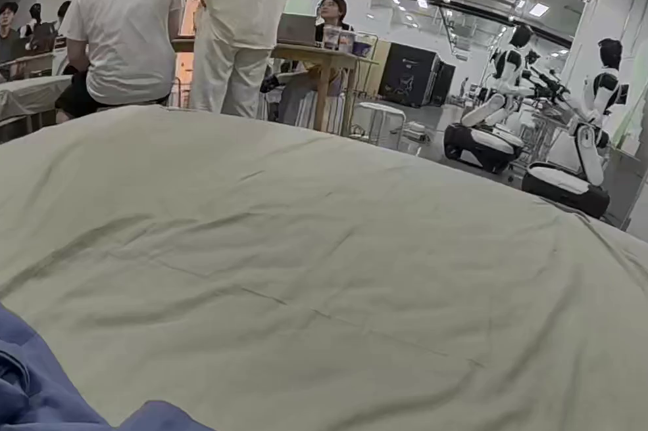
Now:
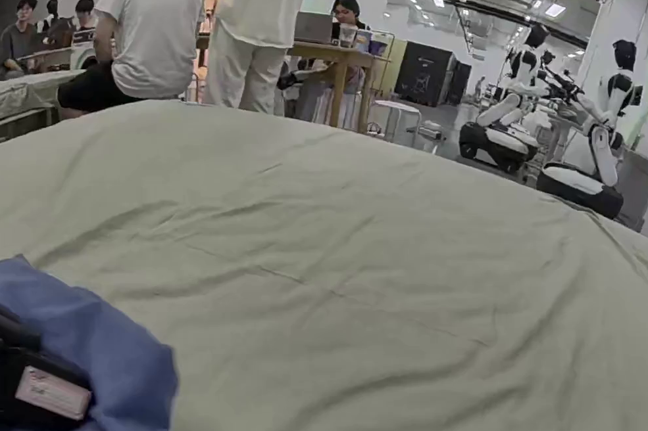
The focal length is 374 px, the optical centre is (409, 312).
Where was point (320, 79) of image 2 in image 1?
[304, 82]
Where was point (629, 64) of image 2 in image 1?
[614, 63]
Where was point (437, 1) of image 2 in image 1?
[421, 2]
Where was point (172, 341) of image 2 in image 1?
[142, 376]
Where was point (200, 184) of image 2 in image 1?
[177, 195]
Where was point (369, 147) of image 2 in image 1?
[353, 151]
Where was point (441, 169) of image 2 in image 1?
[428, 173]
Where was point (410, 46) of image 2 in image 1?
[393, 48]
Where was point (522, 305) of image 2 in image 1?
[517, 318]
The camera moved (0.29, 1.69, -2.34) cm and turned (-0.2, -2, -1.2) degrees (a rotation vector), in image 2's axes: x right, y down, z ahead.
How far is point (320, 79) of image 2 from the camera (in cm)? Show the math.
Same point in image 1: (304, 82)
Lens distortion: too large to triangulate
Estimated depth ≈ 225.3 cm
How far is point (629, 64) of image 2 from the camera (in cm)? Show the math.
Same point in image 1: (614, 63)
Lens distortion: too large to triangulate
Estimated depth ≈ 211.6 cm
